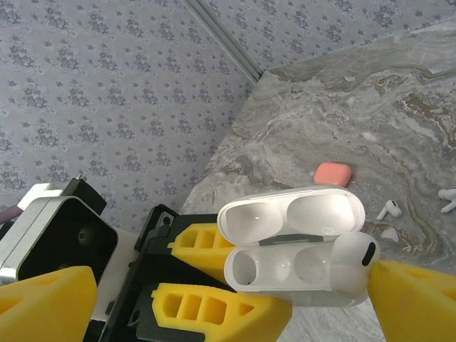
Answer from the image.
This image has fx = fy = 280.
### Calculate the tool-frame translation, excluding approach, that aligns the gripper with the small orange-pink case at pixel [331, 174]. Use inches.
6.6 inches to the right; 4.9 inches down.

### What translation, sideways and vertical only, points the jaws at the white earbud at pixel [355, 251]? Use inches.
1.6 inches to the right; 0.3 inches up.

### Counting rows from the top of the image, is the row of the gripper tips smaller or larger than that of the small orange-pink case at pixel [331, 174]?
Larger.

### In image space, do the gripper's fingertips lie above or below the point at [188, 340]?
Above.

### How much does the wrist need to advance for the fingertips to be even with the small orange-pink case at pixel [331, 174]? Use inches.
13.3 inches.

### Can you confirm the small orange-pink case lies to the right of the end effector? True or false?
True.

